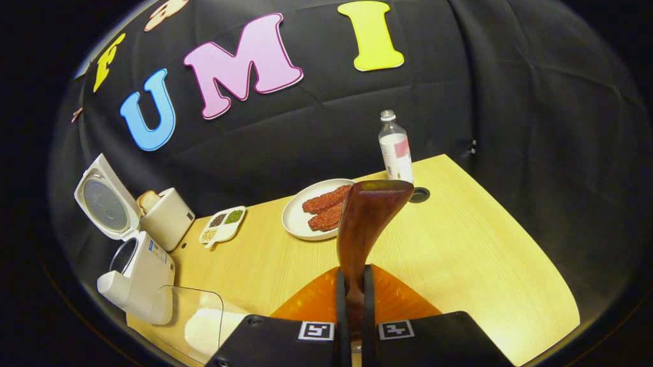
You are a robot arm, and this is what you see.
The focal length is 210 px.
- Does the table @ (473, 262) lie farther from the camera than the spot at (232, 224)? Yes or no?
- no
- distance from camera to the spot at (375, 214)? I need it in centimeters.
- 9.6 cm.
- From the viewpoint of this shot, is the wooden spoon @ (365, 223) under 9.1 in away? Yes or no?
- yes
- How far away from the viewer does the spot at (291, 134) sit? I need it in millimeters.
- Roughly 591 mm from the viewpoint.
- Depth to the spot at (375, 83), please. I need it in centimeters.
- The spot at (375, 83) sits about 51.1 cm away.
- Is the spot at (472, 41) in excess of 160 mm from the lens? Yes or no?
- yes
